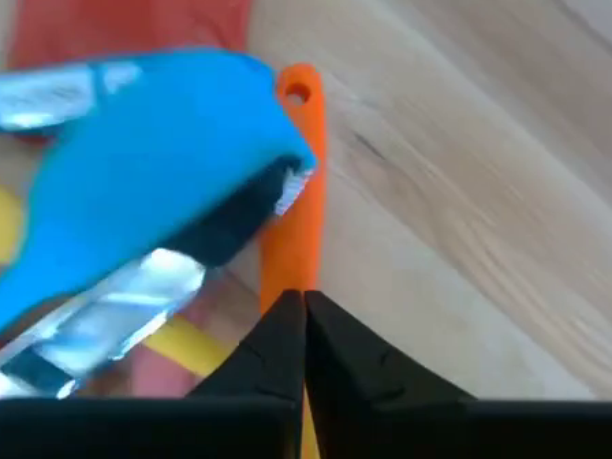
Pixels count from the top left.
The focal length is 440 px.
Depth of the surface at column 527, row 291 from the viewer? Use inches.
roughly 5.4 inches
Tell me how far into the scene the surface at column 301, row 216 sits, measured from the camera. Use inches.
roughly 4.7 inches
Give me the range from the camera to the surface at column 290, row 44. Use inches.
roughly 5.0 inches
